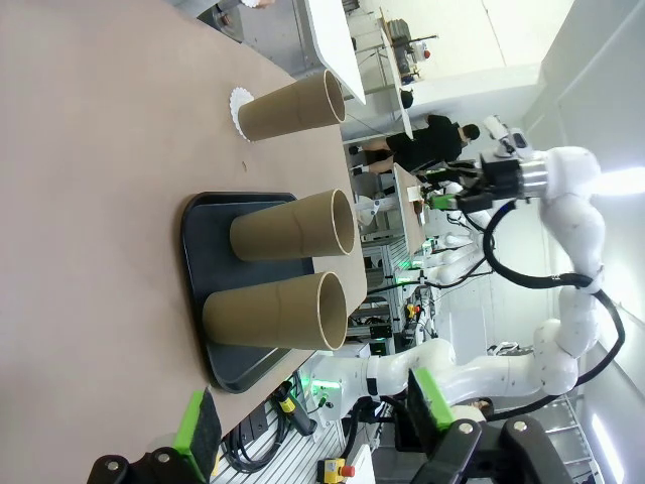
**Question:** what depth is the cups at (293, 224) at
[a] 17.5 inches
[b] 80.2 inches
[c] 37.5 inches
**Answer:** [a]

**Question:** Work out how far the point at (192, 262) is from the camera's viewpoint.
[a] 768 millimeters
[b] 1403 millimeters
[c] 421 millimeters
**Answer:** [c]

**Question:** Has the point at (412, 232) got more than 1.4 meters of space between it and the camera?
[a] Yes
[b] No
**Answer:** [a]

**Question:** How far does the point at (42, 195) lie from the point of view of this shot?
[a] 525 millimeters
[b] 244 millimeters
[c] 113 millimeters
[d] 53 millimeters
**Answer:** [b]

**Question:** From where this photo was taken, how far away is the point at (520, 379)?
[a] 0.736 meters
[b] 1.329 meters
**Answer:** [a]

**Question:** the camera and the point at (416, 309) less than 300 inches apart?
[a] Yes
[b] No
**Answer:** [a]

